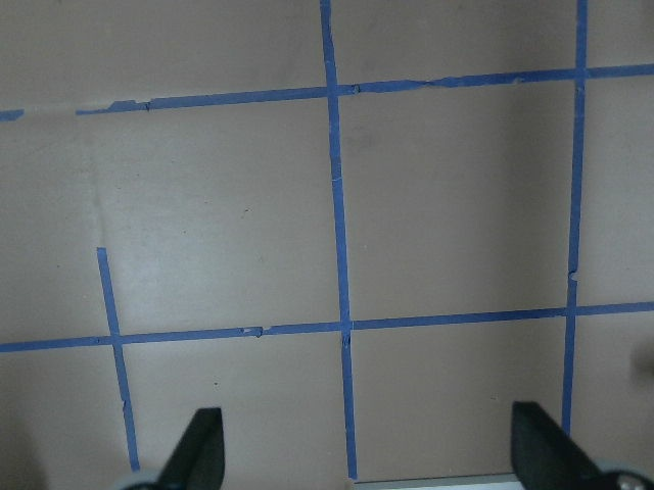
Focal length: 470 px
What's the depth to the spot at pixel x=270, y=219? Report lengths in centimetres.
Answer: around 48.0 centimetres
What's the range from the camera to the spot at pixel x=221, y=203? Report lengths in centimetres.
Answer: around 47.6 centimetres
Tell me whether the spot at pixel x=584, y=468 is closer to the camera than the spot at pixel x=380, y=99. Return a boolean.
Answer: true
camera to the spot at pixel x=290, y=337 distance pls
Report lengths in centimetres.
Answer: around 50.6 centimetres
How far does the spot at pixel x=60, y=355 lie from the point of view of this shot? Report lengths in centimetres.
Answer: around 50.8 centimetres
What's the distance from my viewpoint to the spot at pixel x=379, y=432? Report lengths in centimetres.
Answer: around 52.9 centimetres
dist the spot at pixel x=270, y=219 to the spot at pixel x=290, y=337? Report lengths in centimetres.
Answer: around 12.9 centimetres
